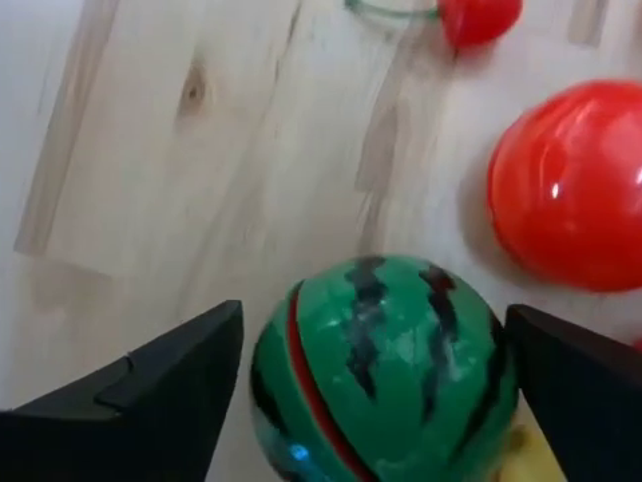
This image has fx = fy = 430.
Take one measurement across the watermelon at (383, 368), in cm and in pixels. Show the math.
Physical size ≈ 5.8 cm
Opposite edges: (252, 368), (516, 368)
Size in the image = 516 − 252 = 264 px
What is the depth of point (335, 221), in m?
0.139
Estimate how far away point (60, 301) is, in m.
0.143
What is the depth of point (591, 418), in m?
0.076
